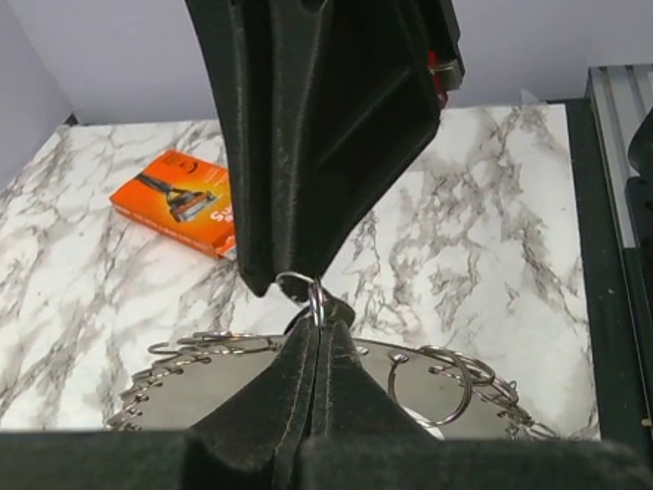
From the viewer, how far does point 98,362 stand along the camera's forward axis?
533mm

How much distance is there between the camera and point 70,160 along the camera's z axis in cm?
80.0

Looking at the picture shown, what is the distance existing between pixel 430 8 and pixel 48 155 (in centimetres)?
77.1

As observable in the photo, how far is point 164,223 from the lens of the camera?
2.047 feet

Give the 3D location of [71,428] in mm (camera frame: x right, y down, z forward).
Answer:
(-214, 155, 487)

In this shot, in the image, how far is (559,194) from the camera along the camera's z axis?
22.37 inches

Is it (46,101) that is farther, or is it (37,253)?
(46,101)

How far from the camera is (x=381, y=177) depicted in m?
0.18

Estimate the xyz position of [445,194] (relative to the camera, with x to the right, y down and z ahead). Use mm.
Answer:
(124, -53, 601)

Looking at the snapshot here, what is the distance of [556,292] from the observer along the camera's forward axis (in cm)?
48.6

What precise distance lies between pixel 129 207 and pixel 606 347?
506mm

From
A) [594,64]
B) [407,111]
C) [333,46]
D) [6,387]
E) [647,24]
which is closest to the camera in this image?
[333,46]

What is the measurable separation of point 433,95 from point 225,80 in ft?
0.21

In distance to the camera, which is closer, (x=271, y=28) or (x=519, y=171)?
(x=271, y=28)

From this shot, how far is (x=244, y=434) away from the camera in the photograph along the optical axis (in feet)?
0.26

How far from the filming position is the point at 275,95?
159mm

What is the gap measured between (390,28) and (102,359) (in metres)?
0.46

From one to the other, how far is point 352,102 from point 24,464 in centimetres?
14.6

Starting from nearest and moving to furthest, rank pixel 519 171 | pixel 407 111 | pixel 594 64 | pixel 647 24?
1. pixel 407 111
2. pixel 519 171
3. pixel 647 24
4. pixel 594 64

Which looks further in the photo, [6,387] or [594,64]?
[594,64]

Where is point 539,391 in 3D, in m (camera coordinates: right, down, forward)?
(0.160, 0.110, 0.425)

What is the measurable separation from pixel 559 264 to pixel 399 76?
0.39 metres

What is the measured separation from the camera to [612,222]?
53.2cm
